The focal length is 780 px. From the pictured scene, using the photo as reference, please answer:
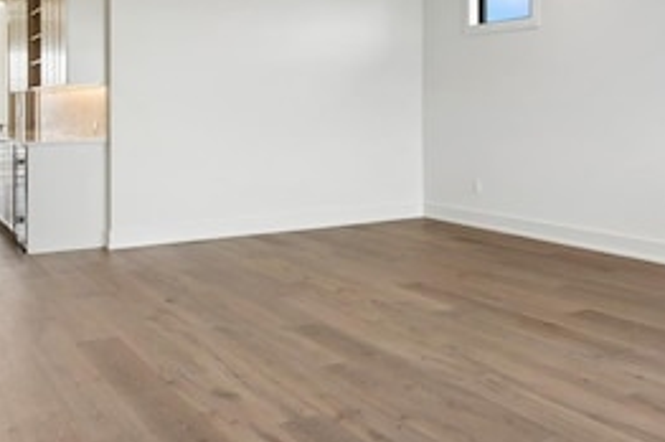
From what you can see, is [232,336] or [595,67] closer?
[232,336]

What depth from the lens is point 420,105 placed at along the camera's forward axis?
25.5ft

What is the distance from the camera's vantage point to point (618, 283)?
4859 mm

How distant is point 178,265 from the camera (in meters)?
5.69

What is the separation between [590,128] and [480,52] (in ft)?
4.93

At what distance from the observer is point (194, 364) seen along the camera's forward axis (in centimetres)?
359

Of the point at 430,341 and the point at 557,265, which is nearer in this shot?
the point at 430,341

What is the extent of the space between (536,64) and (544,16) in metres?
0.41

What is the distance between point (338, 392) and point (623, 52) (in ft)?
12.2

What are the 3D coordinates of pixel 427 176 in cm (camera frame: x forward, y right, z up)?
(783, 98, 47)

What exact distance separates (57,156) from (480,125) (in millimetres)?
3574

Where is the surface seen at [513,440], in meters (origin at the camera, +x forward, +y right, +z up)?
(2.69, 0.62, -0.73)

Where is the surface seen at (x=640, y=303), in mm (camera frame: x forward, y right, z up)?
(4361, 1765, -464)

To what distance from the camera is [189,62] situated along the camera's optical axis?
6528mm

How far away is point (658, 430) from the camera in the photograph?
8.83 feet

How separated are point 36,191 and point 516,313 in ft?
12.6

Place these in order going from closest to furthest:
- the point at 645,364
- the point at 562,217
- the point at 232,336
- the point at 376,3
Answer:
the point at 645,364, the point at 232,336, the point at 562,217, the point at 376,3

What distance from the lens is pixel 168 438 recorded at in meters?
2.83

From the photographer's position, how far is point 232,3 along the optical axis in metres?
6.65

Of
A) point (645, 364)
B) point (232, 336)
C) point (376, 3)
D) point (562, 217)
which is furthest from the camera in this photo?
point (376, 3)

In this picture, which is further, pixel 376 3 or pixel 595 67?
pixel 376 3

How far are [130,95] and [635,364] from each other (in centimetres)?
447

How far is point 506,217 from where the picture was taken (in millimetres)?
6822
